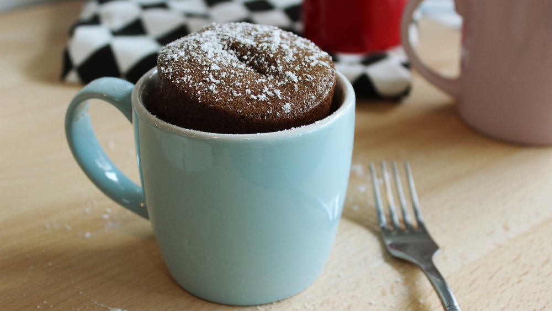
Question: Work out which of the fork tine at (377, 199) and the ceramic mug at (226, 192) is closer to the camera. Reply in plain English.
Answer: Measured from the camera, the closer of the fork tine at (377, 199) and the ceramic mug at (226, 192) is the ceramic mug.

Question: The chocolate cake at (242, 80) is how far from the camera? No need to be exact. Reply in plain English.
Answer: The chocolate cake at (242, 80) lies at roughly 316 mm from the camera.

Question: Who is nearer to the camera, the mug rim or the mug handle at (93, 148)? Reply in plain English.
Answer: Comparing the mug rim and the mug handle at (93, 148), the smaller distance from the camera belongs to the mug rim.

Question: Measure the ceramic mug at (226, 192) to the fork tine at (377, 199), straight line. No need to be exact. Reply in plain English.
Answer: In the real scene, the ceramic mug at (226, 192) and the fork tine at (377, 199) are separated by 109 mm, point to point.

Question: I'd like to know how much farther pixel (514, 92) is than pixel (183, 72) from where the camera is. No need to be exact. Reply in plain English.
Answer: From the camera, pixel (514, 92) is more distant than pixel (183, 72) by 133 mm.

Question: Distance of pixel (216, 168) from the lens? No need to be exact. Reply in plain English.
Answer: Pixel (216, 168) appears at a camera distance of 307 mm.

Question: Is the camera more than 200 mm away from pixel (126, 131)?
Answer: yep

